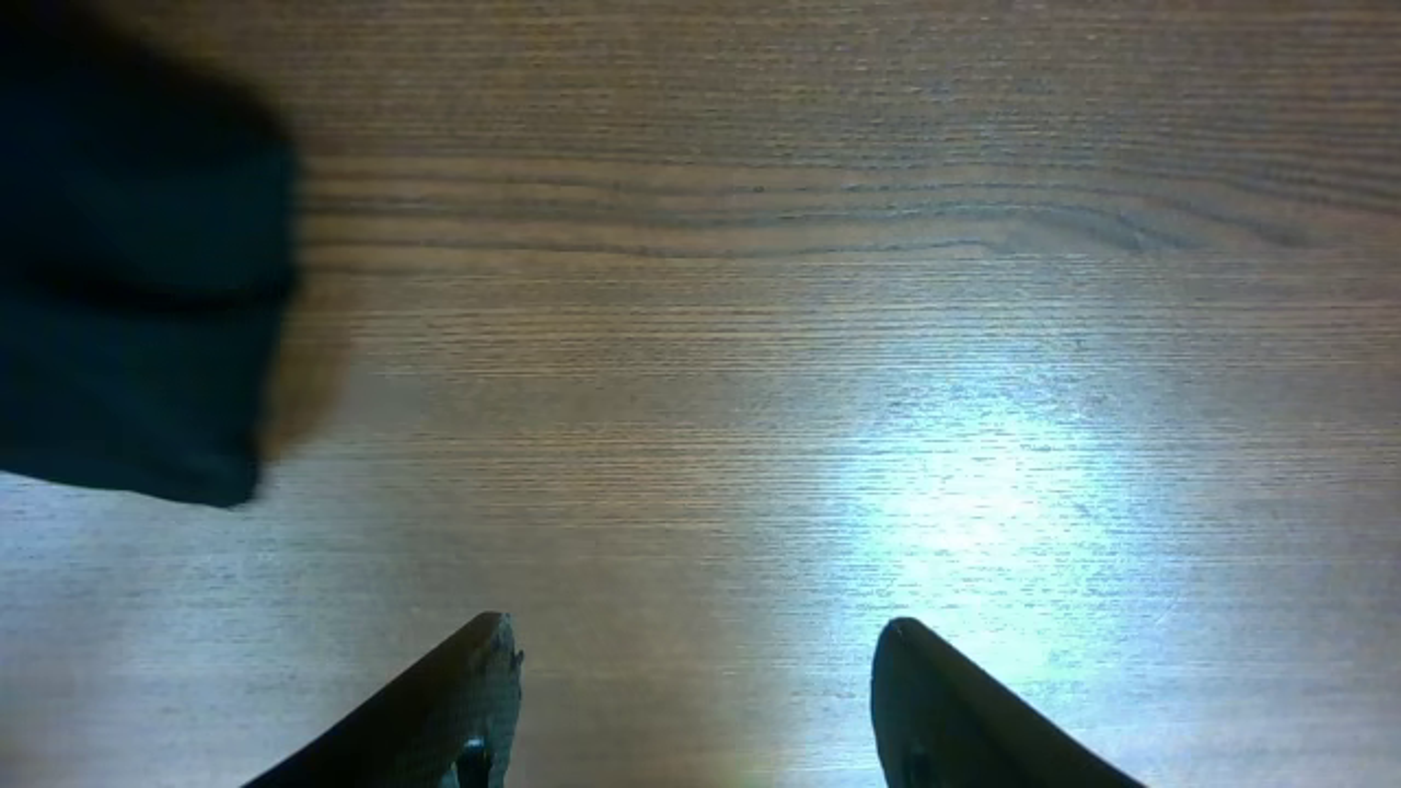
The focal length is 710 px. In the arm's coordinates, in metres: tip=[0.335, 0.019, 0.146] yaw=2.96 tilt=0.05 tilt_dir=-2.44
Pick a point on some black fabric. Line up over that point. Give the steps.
Black fabric: pixel (147, 276)
Spot straight below the gripper: (682, 318)
Error right in the image ≈ -0.171 m
Error up in the image ≈ 0.015 m
Image right, in the arm's axes = (cos(yaw), sin(yaw)) = (cos(2.96), sin(2.96)) = (-0.984, 0.181)
Image up, in the arm's axes = (-sin(yaw), cos(yaw)) = (-0.181, -0.984)
Move = error right * image right + error up * image up = -0.171 * (-0.984, 0.181) + 0.015 * (-0.181, -0.984) = (0.166, -0.046) m
New position = tip + move = (0.335, 0.019) + (0.166, -0.046) = (0.501, -0.027) m
Distance to move = sqrt(0.166^2 + (-0.046)^2) = 0.172 m
Lined up to begin with (within 0.02 m)? 0.172 >= 0.02, so no
